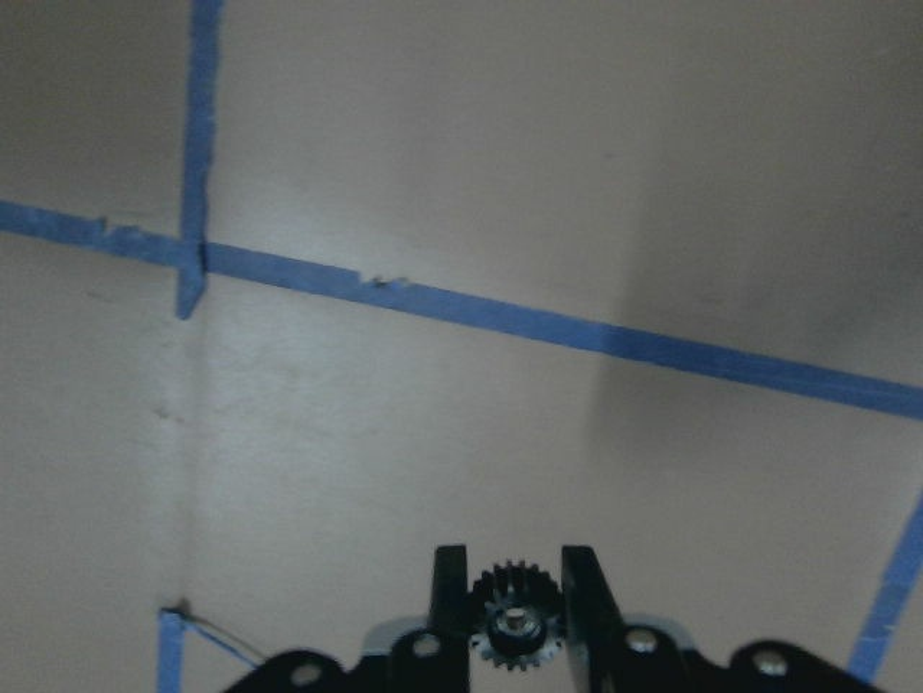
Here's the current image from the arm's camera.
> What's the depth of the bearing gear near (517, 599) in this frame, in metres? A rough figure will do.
Depth: 0.13 m.
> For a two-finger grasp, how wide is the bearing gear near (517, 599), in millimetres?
Close to 17 mm.
